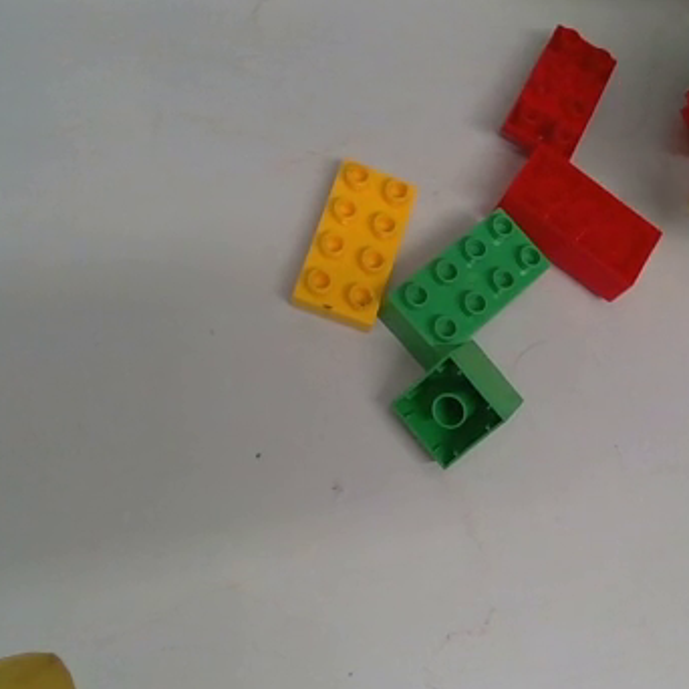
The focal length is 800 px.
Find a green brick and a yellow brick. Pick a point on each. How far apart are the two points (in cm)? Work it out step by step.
Green brick: pixel (472, 279), depth ≈ 30.2 cm
Yellow brick: pixel (347, 266), depth ≈ 29.8 cm
Offset in the image plane ≈ 4.7 cm
Depth offset = 30.2 - 29.8 = 0.4 cm
Distance = √(offset in the image plane² + depth offset²) = √(4.7² + 0.4²) = 4.7 cm
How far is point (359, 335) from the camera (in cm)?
30.3
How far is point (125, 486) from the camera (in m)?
0.27
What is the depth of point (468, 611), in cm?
29.0
